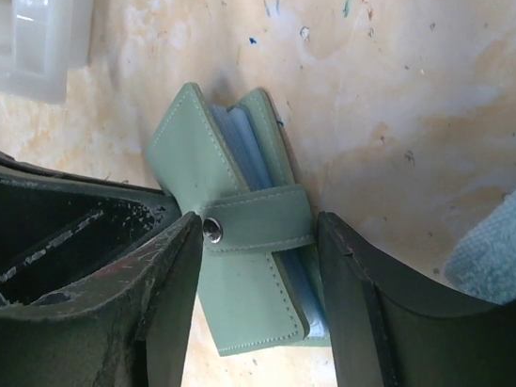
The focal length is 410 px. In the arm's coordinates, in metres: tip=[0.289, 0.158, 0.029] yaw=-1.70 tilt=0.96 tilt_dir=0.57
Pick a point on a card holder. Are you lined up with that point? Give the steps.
Card holder: pixel (259, 285)
Spot straight below the gripper: (262, 219)
Offset right in the picture ≈ 0.000 m
Offset up in the picture ≈ -0.025 m
Picture right, in the arm's axes = (cos(yaw), sin(yaw)) = (cos(-1.70), sin(-1.70)) = (-0.129, -0.992)
Picture up, in the arm's axes = (-sin(yaw), cos(yaw)) = (0.992, -0.129)
Move = offset right · picture right + offset up · picture up = 0.000 · (-0.129, -0.992) + (-0.025) · (0.992, -0.129) = (-0.025, 0.003) m
Goal = tip + move = (0.289, 0.158) + (-0.025, 0.003) = (0.264, 0.161) m
Distance to move = √((-0.025)² + 0.003²) = 0.025 m
Lined up (within 0.02 m)? 0.025 ≥ 0.02, so no
